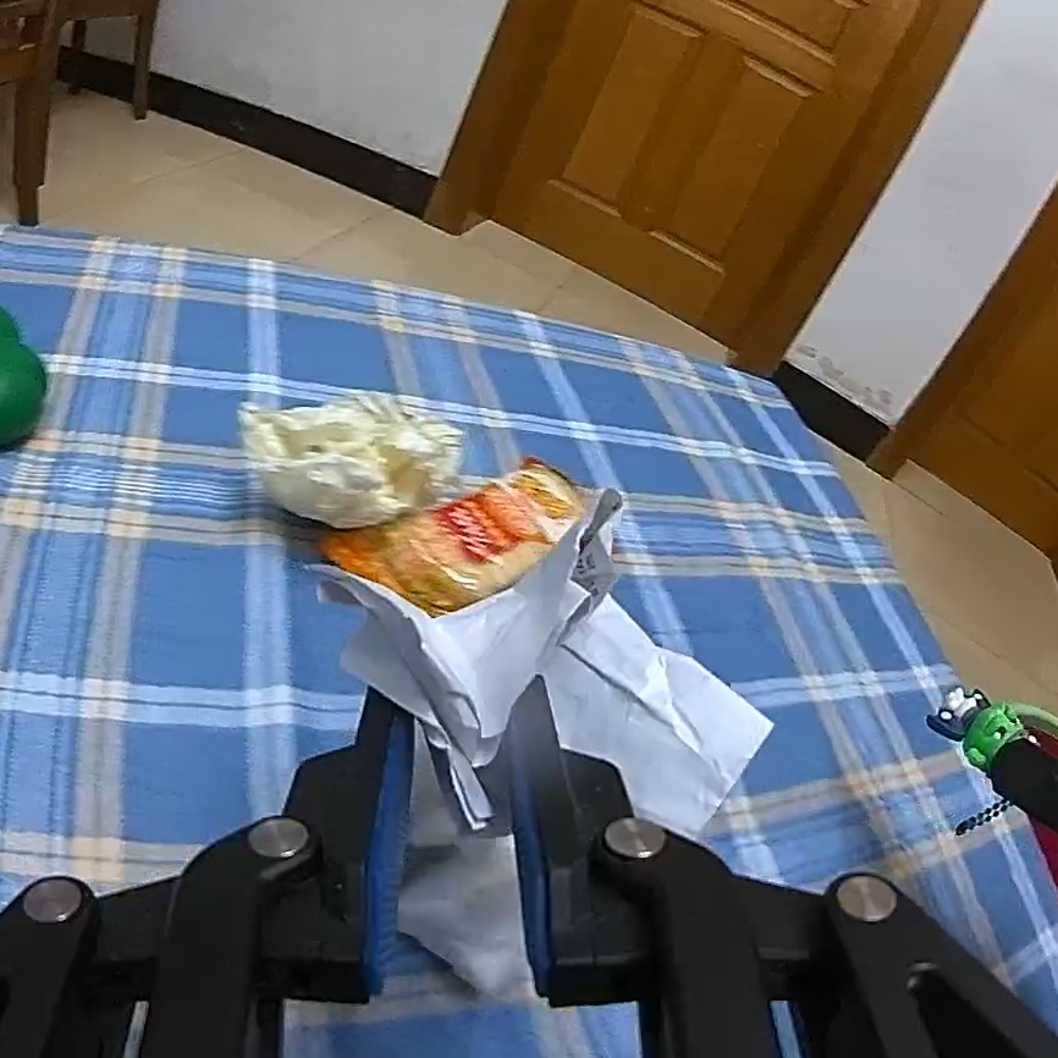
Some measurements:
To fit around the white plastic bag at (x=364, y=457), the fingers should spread 1.7 in.
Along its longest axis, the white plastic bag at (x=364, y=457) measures 2.6 in.
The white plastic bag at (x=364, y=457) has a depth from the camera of 9.2 in.
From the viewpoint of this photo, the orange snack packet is 9.7 in away.
